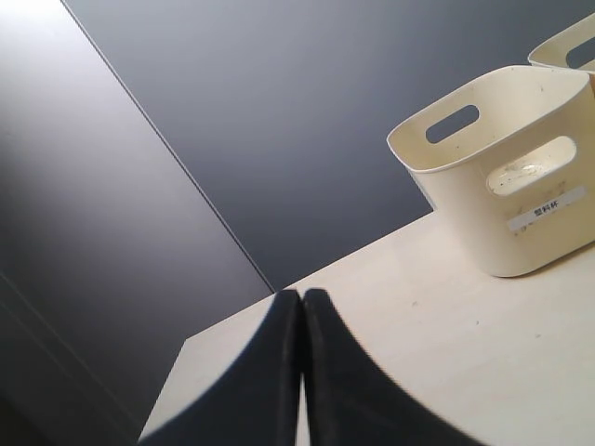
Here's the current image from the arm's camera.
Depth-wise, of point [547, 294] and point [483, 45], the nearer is point [547, 294].
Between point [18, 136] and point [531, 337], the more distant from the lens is point [18, 136].
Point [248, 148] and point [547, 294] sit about 63.8 centimetres from each other.
